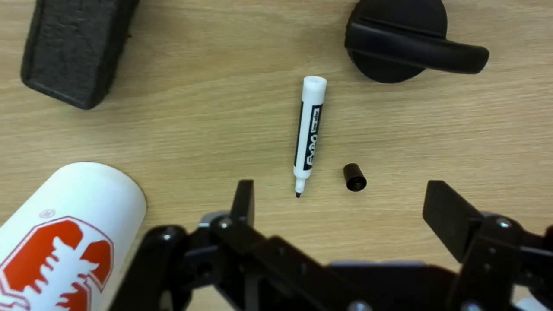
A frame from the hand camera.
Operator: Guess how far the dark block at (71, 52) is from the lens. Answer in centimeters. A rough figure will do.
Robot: 21 centimeters
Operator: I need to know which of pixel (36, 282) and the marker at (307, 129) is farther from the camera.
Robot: the marker at (307, 129)
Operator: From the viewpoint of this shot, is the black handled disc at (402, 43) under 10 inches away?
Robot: yes
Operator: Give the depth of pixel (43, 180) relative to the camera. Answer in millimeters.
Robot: 293 millimeters
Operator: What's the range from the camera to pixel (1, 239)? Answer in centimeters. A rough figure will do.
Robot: 21 centimeters
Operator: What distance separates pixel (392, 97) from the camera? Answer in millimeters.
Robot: 266 millimeters
